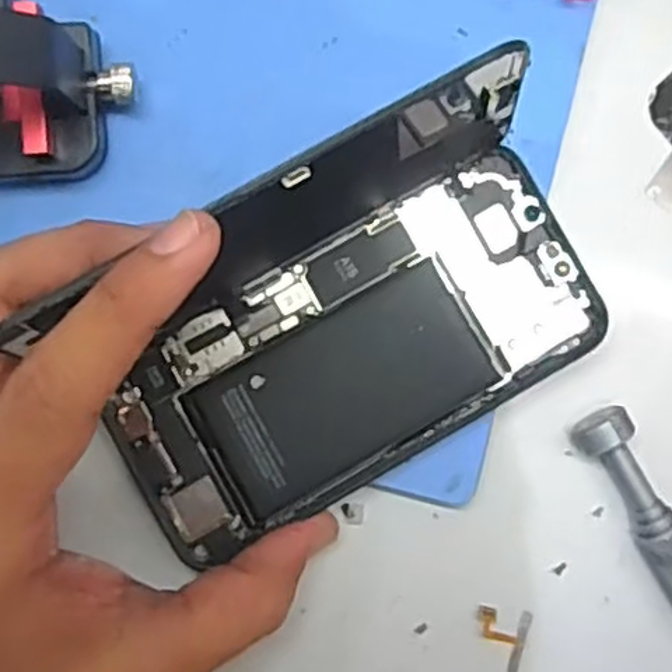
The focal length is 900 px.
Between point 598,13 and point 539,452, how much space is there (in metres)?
0.147

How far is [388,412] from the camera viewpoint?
274 mm

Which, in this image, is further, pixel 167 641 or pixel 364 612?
pixel 364 612

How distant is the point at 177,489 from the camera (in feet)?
0.896

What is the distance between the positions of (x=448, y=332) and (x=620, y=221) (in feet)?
0.239

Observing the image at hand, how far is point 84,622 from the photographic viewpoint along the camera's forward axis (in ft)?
0.744

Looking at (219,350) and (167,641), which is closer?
(167,641)

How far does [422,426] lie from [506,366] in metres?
0.032

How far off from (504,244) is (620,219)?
0.048m

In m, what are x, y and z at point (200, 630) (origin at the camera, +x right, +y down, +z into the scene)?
(-0.035, 0.077, 0.248)

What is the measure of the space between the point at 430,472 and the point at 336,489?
0.029m

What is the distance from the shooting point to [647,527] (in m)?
0.278

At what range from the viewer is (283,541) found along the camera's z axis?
10.40 inches

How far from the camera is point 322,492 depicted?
272mm

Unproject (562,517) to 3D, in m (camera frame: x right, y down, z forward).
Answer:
(0.072, 0.057, 0.289)

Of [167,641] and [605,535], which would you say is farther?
[605,535]

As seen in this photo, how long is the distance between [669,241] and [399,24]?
0.114m

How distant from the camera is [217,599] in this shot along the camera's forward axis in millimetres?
251

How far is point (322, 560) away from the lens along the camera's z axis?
0.283 m

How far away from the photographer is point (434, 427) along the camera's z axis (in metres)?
0.274

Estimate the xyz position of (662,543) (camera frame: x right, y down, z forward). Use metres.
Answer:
(0.099, 0.062, 0.275)
